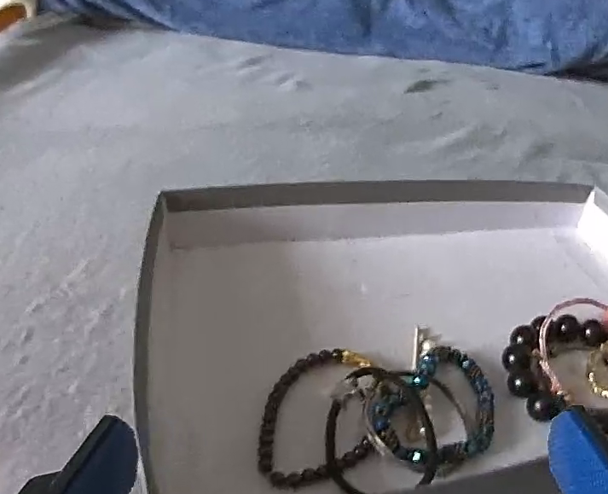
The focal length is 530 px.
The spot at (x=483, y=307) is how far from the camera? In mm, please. The depth of the spot at (x=483, y=307) is 266 mm.
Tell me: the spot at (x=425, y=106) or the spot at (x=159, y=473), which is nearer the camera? In the depth comparison of the spot at (x=425, y=106) and the spot at (x=159, y=473), the closer one is the spot at (x=159, y=473).
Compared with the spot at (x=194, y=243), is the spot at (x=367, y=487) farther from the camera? No.
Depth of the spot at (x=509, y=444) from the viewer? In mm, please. The spot at (x=509, y=444) lies at roughly 191 mm from the camera.
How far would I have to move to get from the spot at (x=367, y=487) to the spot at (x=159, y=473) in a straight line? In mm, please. From the spot at (x=367, y=487) to the spot at (x=159, y=473) it is 74 mm.
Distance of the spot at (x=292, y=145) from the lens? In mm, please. The z-distance from the camera to the spot at (x=292, y=145) is 444 mm.
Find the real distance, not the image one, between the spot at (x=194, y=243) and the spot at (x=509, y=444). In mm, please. The segment joining the spot at (x=194, y=243) and the spot at (x=509, y=444) has a length of 195 mm.
